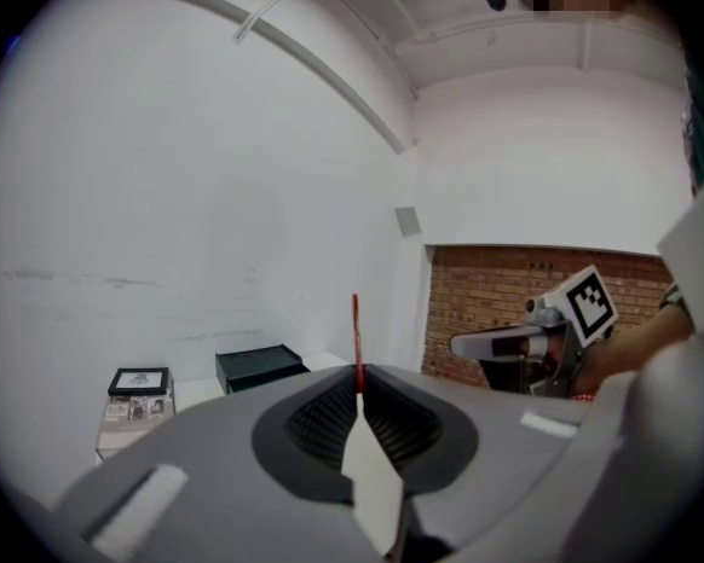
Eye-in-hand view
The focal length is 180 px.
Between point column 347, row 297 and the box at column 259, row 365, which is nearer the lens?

box at column 259, row 365

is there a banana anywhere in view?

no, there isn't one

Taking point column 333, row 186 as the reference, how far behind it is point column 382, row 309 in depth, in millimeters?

394

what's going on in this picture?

a gripper is holding a thin stick with a pale, flat end in a white-walled room, with some boxes off to the left and another gripper-like device on the right.

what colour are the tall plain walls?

they're white.

